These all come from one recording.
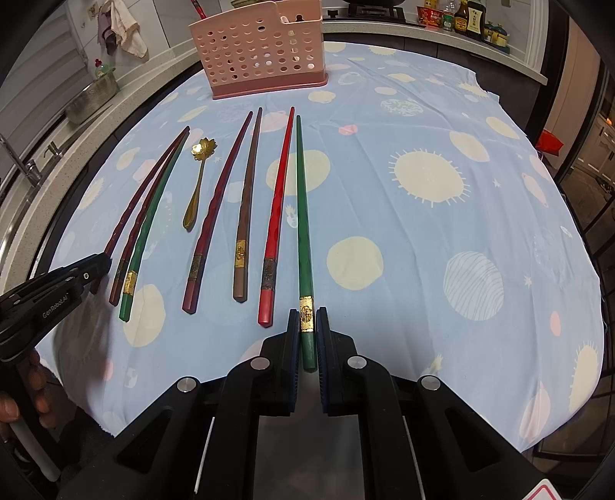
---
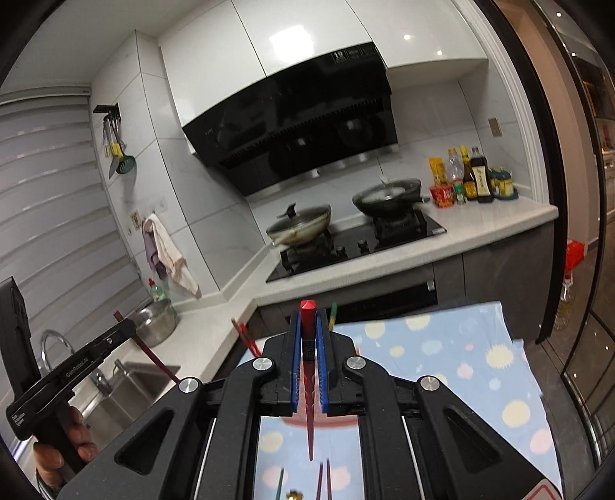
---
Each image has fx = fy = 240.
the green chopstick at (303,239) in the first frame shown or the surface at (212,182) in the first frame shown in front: the green chopstick at (303,239) in the first frame shown
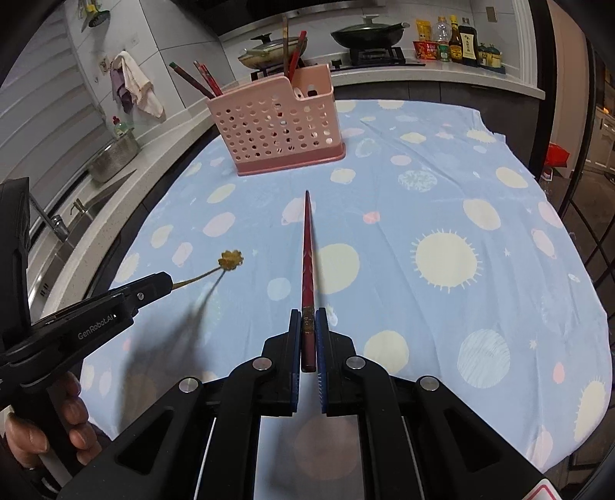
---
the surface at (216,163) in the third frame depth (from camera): 18 in
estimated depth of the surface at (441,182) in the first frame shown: 6 in
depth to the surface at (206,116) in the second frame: 33 in
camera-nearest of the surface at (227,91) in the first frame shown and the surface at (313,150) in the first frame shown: the surface at (313,150) in the first frame shown
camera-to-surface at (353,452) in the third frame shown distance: 5 in
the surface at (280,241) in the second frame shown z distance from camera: 40 in
